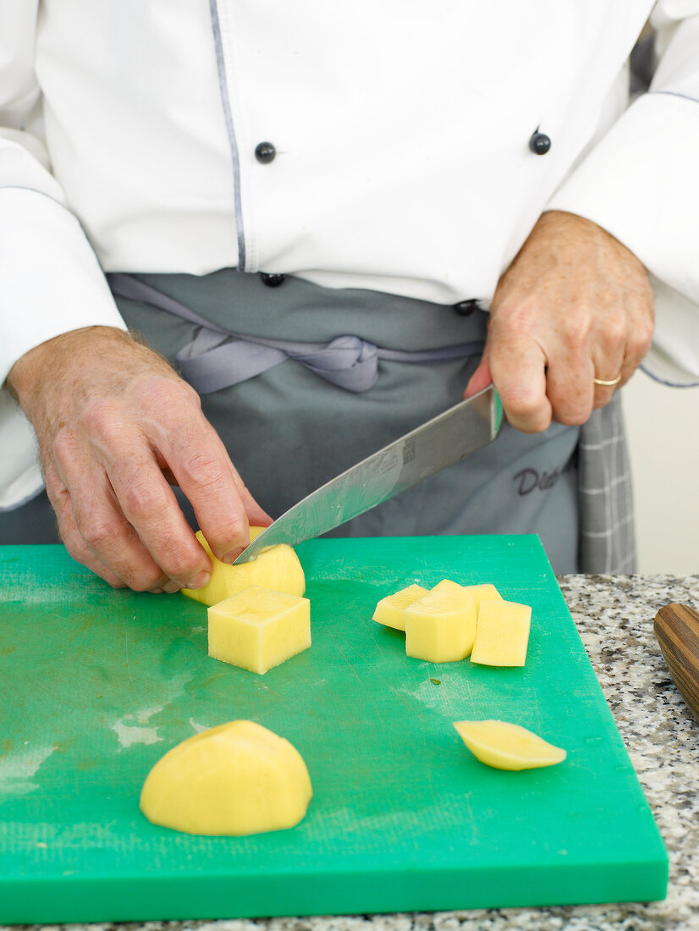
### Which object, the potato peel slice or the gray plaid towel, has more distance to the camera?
gray plaid towel

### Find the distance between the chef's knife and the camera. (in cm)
87.2

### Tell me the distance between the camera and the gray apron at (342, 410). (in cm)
95.3

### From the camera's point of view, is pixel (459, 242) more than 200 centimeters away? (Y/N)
N

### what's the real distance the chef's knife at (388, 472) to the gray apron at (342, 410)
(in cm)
9.5

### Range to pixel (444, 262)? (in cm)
90.3

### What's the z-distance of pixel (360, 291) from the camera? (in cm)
91.7

